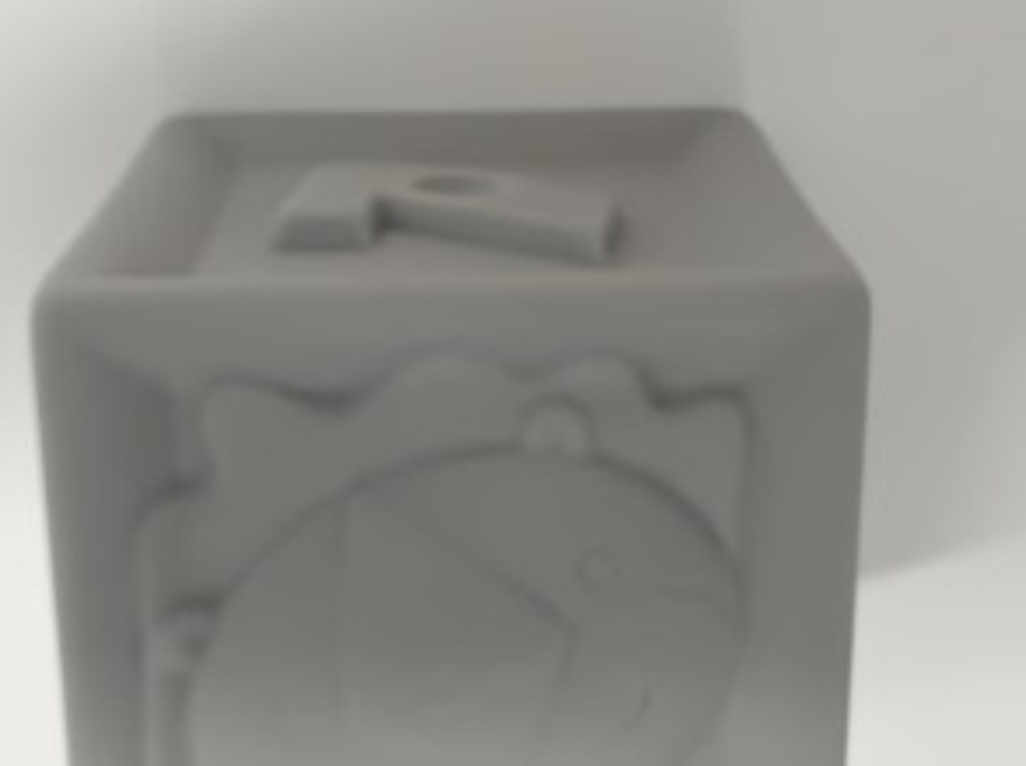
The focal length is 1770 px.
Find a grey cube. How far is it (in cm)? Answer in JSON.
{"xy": [453, 424], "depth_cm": 11.8}
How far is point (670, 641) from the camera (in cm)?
12.1
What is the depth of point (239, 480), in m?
0.12
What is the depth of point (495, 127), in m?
0.16
